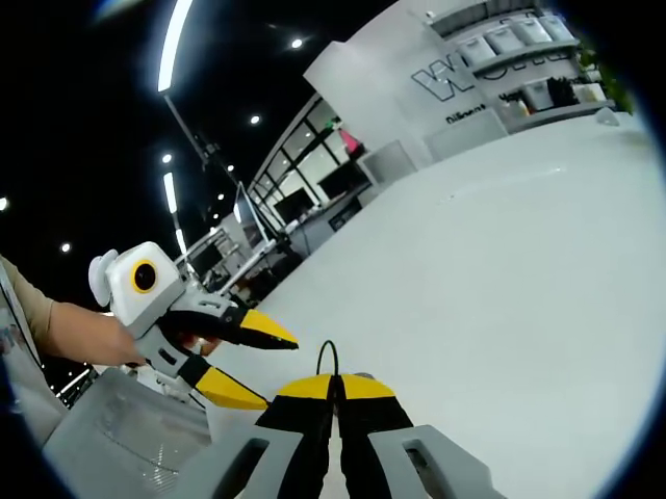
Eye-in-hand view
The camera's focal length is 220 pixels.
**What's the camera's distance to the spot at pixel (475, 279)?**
187 mm

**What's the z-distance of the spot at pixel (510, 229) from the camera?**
203 mm

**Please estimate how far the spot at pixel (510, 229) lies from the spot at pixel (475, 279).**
95 mm

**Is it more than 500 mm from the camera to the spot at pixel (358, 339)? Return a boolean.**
false

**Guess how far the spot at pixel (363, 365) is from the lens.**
187 mm

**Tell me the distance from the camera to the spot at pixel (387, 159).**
1600 mm

